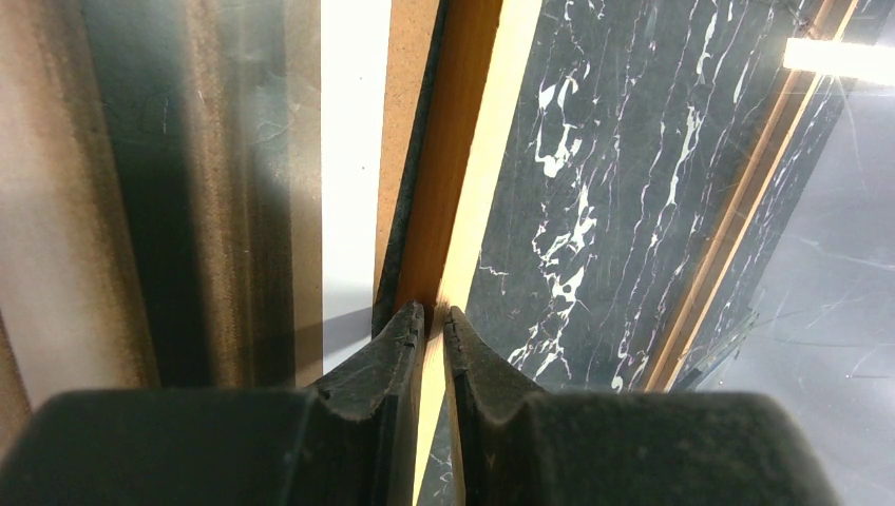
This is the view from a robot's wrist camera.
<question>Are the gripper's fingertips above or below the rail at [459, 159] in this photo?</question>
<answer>Below.</answer>
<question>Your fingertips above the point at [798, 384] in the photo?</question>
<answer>Yes.</answer>
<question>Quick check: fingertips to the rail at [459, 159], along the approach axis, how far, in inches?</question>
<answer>0.8 inches.</answer>
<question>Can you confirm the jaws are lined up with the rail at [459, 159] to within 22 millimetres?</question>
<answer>No.</answer>
